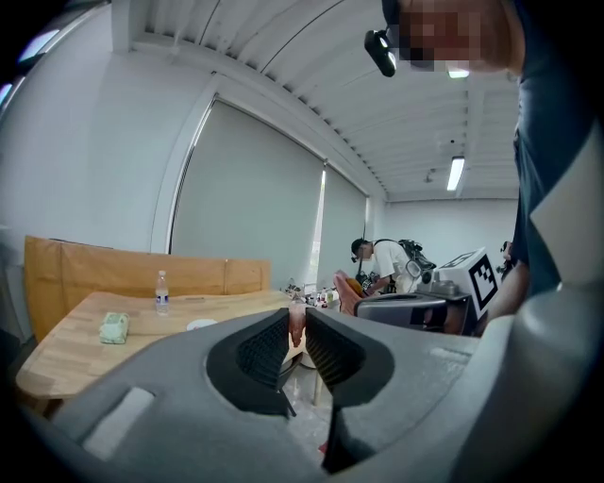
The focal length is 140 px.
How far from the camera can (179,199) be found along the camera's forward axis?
0.962 metres

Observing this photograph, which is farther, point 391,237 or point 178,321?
point 391,237

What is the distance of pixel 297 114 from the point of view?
150.3 centimetres

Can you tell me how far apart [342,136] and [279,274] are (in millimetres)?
2417

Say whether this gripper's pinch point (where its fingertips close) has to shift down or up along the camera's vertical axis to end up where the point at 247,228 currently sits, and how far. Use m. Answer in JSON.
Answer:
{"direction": "up", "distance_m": 0.169}

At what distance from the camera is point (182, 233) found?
3.275 ft

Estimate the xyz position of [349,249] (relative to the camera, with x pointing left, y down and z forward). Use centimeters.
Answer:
(-102.2, 20.8, 293.9)

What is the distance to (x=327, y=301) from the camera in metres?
2.017

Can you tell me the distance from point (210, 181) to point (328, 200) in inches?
71.57

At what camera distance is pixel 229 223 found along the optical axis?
51.05 inches

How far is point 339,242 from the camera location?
8.688 feet

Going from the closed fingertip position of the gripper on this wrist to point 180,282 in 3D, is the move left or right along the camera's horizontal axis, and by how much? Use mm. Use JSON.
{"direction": "left", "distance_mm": 846}

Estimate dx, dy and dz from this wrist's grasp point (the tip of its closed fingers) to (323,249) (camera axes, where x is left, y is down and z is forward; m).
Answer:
(-0.344, 0.106, 2.194)

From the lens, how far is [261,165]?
4.916 feet

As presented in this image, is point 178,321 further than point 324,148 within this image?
No

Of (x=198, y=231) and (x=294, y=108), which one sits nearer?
(x=198, y=231)

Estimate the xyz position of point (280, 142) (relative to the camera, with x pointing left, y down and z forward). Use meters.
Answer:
(0.275, -1.277, 1.650)

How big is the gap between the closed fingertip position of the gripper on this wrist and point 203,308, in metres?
0.919

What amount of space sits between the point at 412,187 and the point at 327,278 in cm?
339.0

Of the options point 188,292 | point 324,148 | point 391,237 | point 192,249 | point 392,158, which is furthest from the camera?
point 391,237

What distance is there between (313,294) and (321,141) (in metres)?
2.310

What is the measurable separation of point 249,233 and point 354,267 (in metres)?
2.561

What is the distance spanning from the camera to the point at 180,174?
879 millimetres

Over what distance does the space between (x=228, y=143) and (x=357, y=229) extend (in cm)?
291.6

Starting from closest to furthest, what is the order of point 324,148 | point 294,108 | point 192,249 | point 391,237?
point 192,249 → point 294,108 → point 324,148 → point 391,237

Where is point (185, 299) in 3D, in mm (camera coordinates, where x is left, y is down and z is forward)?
(769, 396, 747)

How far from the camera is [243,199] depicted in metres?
1.375
